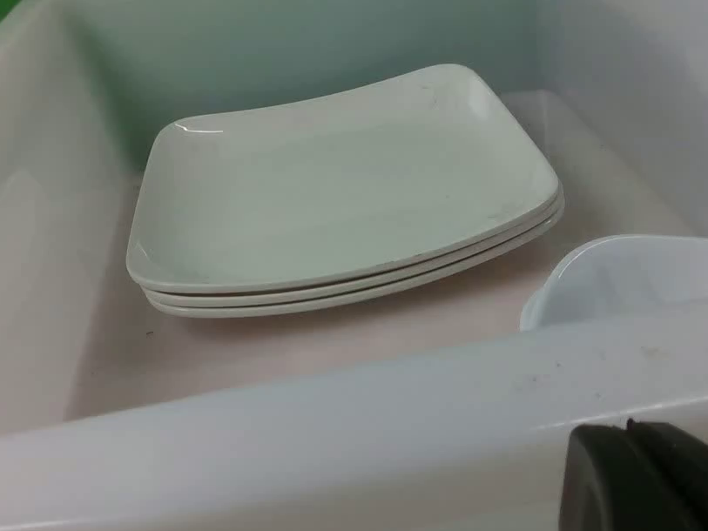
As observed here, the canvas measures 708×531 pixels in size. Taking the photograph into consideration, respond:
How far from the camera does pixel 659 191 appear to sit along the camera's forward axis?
45.2 cm

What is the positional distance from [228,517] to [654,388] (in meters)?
0.072

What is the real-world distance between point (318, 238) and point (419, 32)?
22.5 centimetres

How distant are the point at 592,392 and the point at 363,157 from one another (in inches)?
15.24

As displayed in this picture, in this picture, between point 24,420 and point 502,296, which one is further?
point 502,296

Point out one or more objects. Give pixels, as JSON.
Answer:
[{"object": "white tub", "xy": [293, 443]}]

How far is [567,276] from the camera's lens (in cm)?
31.3

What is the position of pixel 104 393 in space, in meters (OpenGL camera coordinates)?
(-0.124, -0.064, -0.386)

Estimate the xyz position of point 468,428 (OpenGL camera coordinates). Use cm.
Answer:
(1.9, -2.7, -13.0)

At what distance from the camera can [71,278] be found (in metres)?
0.431

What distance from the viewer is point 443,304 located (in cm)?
39.8

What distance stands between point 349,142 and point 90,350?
217mm

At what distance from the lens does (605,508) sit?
0.295 ft

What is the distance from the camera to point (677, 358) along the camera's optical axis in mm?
134

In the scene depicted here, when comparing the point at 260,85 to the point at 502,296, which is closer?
the point at 502,296

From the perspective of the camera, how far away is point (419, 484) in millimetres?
128

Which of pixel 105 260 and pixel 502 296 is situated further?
pixel 105 260

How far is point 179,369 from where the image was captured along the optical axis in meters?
0.387
